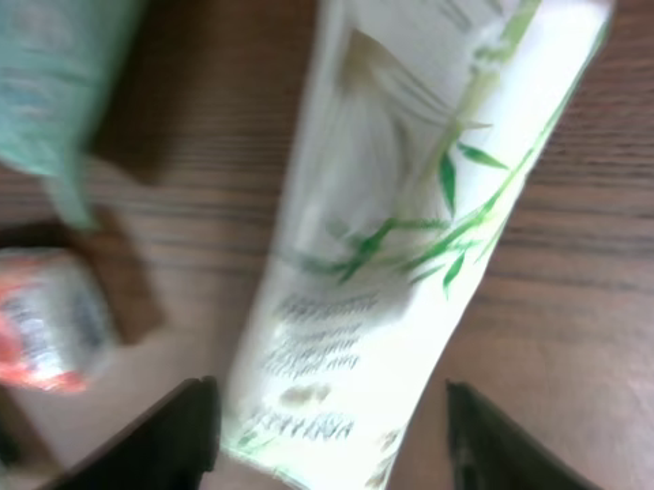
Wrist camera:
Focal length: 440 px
Taking depth into account, the spot at (98, 66) and the spot at (161, 275) are 8.0 centimetres apart.
Seen from the camera, the spot at (572, 291) lies at a depth of 12.2 centimetres.
The spot at (52, 108) and the spot at (478, 335) differ in depth, and the closer of them is the spot at (52, 108).
Of the two, the spot at (161, 275) and the spot at (255, 51), the one nearest the camera is the spot at (255, 51).
The straight-line distance between the spot at (255, 51) and the spot at (478, 335) is 10.6 centimetres.
The spot at (98, 66) appears at a camera distance of 11.2 centimetres.
